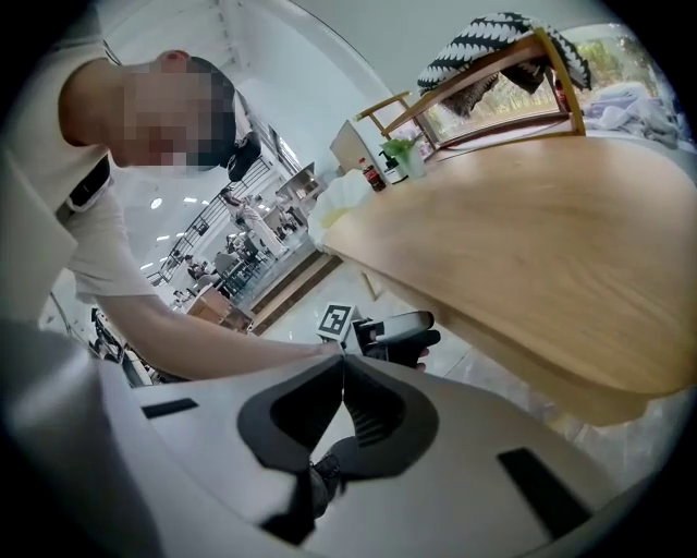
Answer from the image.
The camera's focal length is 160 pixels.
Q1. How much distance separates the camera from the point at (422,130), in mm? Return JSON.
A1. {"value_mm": 625}

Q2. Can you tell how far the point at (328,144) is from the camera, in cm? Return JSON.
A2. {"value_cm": 154.1}

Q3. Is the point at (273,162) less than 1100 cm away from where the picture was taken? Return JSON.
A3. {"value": true}

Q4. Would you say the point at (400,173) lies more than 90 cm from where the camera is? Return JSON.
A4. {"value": false}

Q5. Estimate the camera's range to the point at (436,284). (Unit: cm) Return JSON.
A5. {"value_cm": 14.8}

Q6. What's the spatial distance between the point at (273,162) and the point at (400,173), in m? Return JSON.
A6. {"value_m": 6.216}

